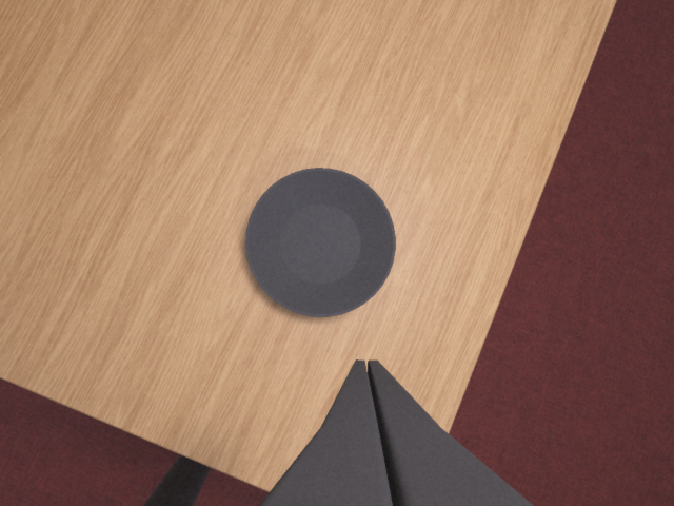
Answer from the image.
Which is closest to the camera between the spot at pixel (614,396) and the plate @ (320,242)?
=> the plate @ (320,242)
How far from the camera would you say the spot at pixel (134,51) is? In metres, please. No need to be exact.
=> 0.45 metres
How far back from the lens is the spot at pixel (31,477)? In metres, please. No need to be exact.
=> 1.18 metres
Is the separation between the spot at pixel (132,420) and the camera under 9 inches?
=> no
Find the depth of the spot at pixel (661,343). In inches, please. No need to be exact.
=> 56 inches
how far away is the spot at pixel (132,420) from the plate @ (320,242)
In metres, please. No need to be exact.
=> 0.26 metres
